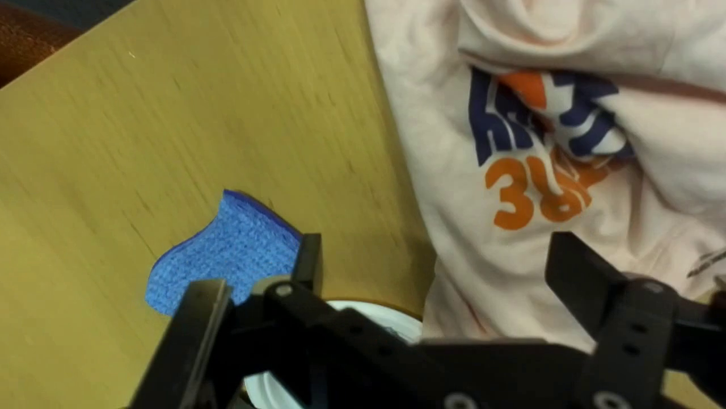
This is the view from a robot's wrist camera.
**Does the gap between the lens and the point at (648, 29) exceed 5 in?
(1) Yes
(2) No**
1

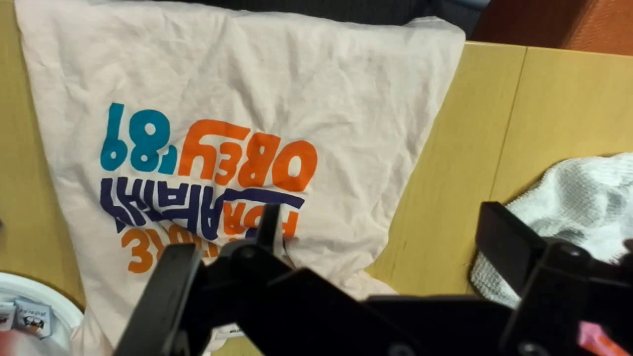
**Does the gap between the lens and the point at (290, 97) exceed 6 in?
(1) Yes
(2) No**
1

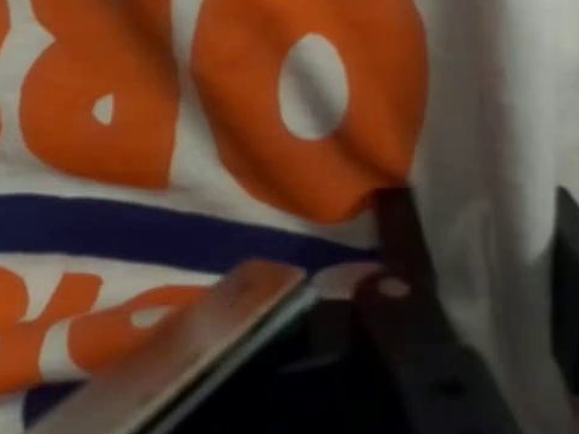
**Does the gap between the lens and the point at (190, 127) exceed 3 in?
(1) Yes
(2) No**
1

